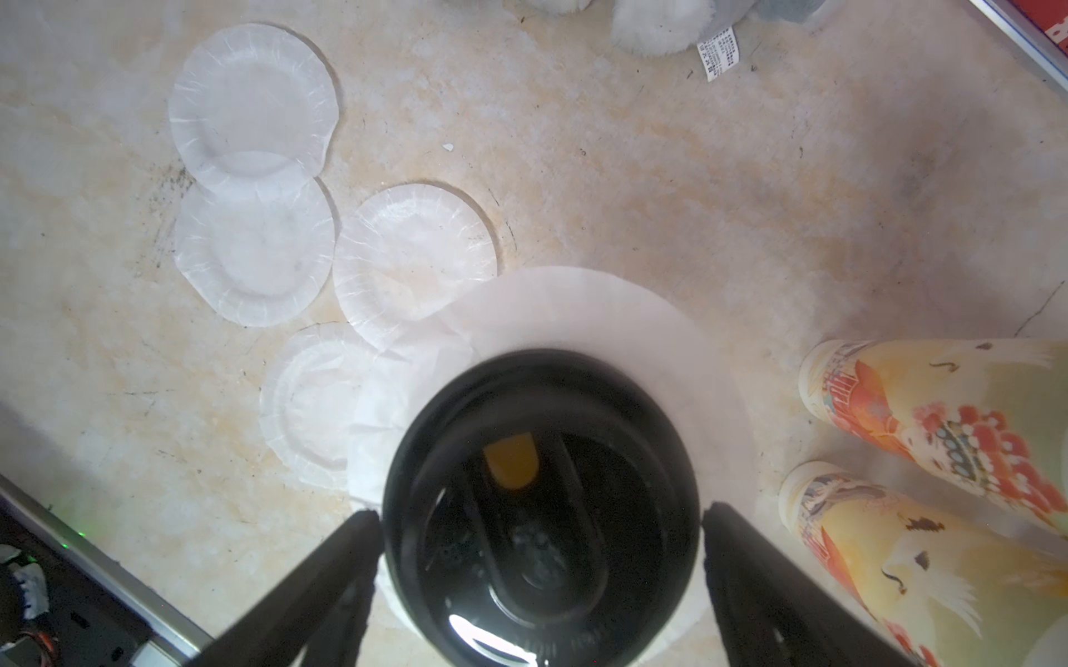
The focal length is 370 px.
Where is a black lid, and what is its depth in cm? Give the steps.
Pixel: (543, 573)
Edges: (383, 508), (697, 508)
Size in the image = 697 - 383 = 314 px
Actual size ≈ 7.9 cm
Depth = focal length × actual size / size in the image = 370 × 7.9 / 314 = 9.3 cm
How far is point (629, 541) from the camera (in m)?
0.094
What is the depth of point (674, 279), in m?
0.283
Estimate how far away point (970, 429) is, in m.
0.166
